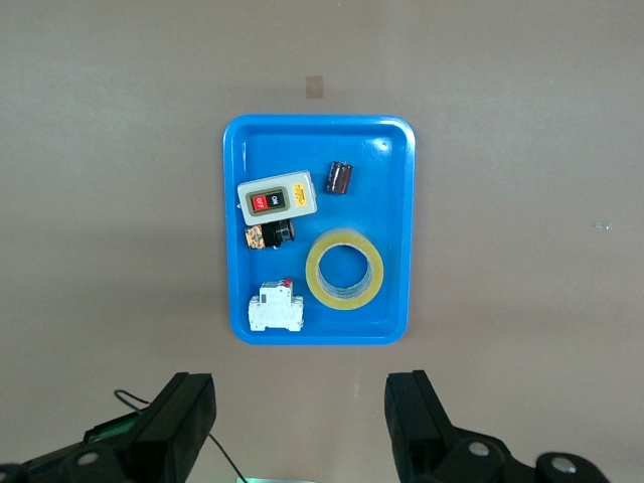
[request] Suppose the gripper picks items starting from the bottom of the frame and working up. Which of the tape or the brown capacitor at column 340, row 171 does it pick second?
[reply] the brown capacitor
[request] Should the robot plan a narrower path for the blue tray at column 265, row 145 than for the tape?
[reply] no
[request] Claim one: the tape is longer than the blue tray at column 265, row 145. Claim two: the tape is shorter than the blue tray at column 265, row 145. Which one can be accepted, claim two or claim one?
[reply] claim two
